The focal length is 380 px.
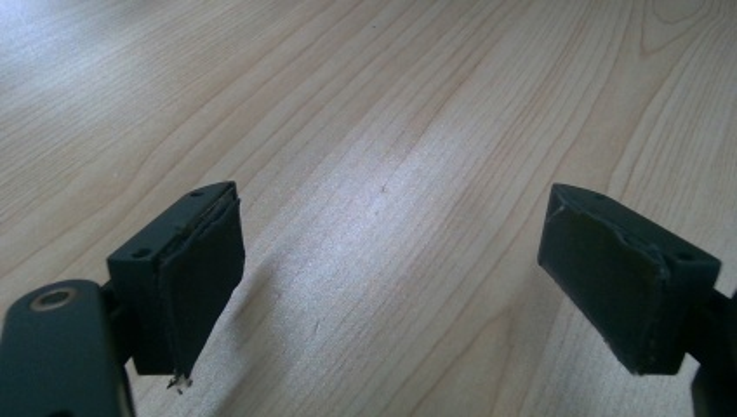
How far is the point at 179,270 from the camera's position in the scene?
2.75 inches

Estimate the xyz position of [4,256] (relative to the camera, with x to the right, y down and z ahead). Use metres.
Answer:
(-0.111, 0.015, 0.115)

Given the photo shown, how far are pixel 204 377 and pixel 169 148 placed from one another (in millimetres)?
80

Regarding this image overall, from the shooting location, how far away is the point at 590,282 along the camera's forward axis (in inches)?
3.22

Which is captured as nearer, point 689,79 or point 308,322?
point 308,322

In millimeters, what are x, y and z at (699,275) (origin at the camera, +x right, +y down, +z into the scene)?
(56, 11, 63)

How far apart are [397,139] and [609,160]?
3.15 inches

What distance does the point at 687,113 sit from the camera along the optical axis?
0.153 metres

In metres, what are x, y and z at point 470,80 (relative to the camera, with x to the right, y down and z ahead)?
(0.042, -0.053, 0.156)

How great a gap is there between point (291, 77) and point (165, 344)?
4.54 inches

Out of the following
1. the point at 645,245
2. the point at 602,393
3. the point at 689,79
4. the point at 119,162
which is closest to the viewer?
the point at 645,245

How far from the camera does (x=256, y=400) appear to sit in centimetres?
10.0

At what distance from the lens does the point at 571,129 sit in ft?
0.481

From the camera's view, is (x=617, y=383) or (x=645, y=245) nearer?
(x=645, y=245)

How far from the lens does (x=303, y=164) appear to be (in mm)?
134

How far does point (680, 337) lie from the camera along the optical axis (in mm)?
67

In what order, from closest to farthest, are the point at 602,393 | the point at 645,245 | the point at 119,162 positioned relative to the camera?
the point at 645,245
the point at 602,393
the point at 119,162

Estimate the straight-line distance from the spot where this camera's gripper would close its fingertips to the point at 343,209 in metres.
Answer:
0.024

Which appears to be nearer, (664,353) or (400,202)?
(664,353)

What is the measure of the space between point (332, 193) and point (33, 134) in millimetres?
111

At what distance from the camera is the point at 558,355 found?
108 millimetres

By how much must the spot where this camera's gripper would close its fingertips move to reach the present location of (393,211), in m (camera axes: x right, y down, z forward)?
(-0.001, -0.001, 0.016)

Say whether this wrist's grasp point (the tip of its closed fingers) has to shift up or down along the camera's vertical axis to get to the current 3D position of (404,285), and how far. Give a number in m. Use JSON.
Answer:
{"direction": "down", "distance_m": 0.022}

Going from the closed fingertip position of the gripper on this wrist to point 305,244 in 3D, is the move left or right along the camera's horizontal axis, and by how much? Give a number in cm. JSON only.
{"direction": "left", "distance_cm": 3.0}

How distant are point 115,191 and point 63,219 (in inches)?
0.67

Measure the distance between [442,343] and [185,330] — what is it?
2.73 inches

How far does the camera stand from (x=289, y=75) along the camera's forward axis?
15.4 centimetres
